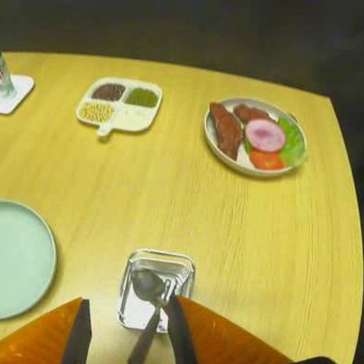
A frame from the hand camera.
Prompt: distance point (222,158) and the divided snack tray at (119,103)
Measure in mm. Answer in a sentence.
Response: The segment joining point (222,158) and the divided snack tray at (119,103) has a length of 245 mm.

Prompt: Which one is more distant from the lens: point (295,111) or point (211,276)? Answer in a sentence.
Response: Comparing point (211,276) and point (295,111), the more distant object is point (295,111).

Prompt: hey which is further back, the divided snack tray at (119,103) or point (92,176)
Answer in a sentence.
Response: Ranking the divided snack tray at (119,103) and point (92,176) by depth, the farther comes out as the divided snack tray at (119,103).

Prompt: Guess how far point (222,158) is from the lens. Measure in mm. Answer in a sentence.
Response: Along the camera's viewing axis, point (222,158) is 510 mm out.

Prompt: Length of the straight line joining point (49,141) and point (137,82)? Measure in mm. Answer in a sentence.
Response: As the crow flies, point (49,141) to point (137,82) is 252 mm.

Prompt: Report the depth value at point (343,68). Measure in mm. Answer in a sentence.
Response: Relative to the camera, point (343,68) sits at a depth of 605 mm.

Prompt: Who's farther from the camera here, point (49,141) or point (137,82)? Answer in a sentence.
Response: Between point (49,141) and point (137,82), the one lying at greater depth is point (137,82).

